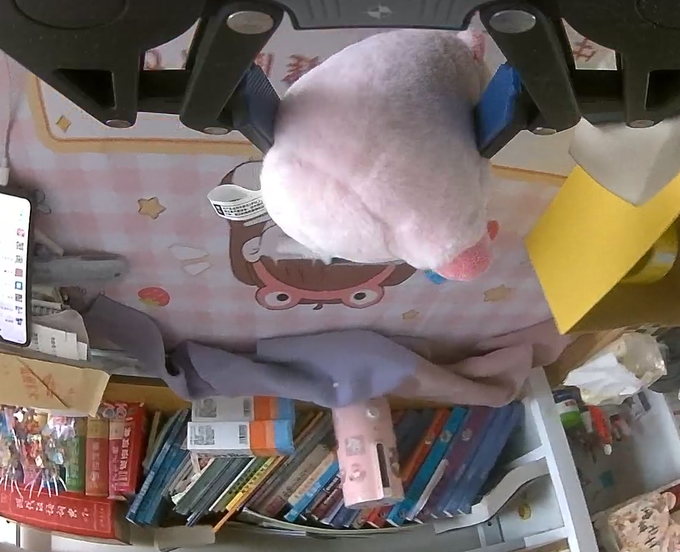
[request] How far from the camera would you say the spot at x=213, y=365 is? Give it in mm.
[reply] Maybe 528 mm.
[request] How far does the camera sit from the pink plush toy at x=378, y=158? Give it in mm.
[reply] Somewhere near 107 mm.
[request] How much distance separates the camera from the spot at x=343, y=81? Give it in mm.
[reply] Roughly 108 mm from the viewpoint.
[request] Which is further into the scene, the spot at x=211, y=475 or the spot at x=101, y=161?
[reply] the spot at x=211, y=475
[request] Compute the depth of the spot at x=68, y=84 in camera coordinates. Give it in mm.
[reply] The camera is 67 mm from the spot at x=68, y=84.
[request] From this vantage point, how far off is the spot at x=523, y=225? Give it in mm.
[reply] 424 mm.
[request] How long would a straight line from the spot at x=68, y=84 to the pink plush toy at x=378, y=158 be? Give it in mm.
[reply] Estimated: 74 mm.
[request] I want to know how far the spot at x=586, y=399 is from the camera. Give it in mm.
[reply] About 592 mm from the camera.
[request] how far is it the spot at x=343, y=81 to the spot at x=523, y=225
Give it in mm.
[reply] 367 mm or so.
